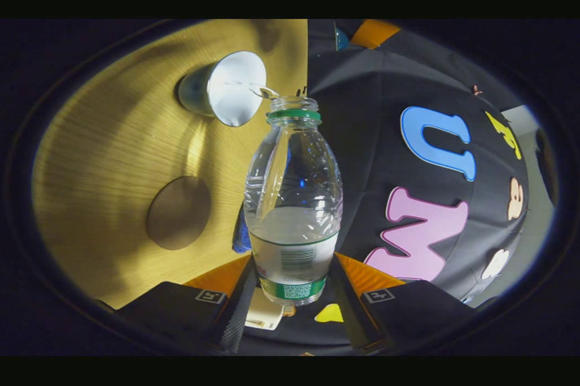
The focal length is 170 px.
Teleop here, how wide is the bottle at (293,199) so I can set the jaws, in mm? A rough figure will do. Approx. 62mm
